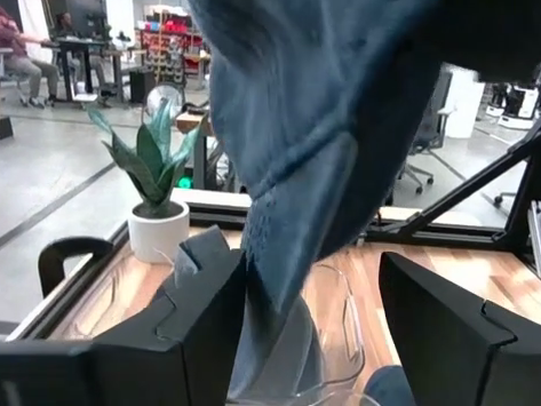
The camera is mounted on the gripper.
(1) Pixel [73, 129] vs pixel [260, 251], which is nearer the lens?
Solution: pixel [260, 251]
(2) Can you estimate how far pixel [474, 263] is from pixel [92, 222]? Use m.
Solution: approximately 2.66 meters
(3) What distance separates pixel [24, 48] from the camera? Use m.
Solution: approximately 4.44 meters
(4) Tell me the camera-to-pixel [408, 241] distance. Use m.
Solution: approximately 0.74 meters
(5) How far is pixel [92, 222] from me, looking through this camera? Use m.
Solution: approximately 2.75 meters
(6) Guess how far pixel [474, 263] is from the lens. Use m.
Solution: approximately 0.69 meters
